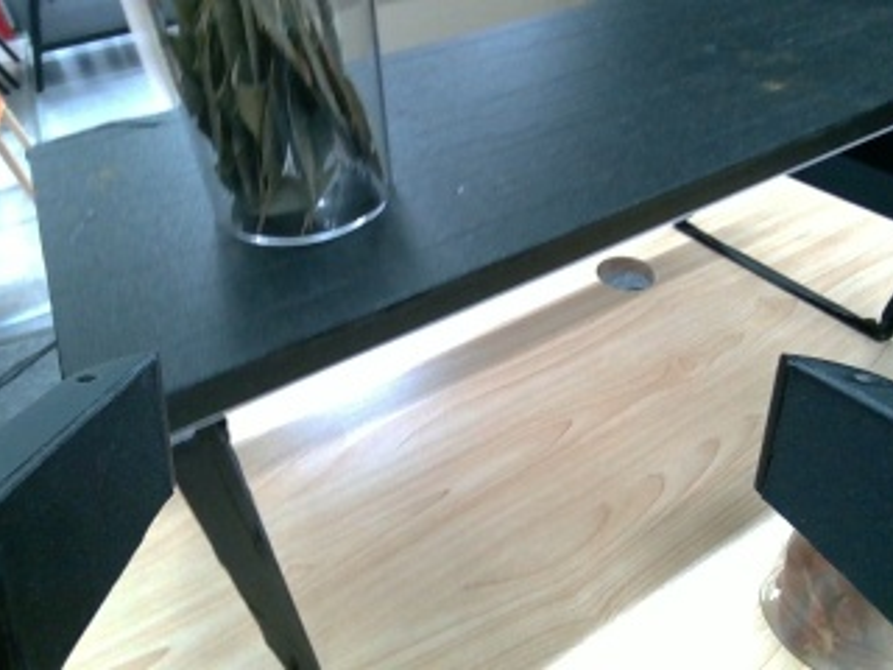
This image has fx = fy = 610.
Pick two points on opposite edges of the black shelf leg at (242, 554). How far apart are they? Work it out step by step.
Actual size ~ 1.6 cm
Edges: (221, 563), (268, 545)
Size in the image = sqrt((268 - 221)**2 + (563 - 545)**2) = 50 px
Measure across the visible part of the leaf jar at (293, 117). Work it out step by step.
Actual size ~ 6.3 cm
Edges: (189, 125), (384, 111)
Size in the image = sqrt((384 - 189)**2 + (125 - 111)**2) = 196 px
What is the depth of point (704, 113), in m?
0.257
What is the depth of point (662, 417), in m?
0.368
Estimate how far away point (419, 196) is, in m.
0.222
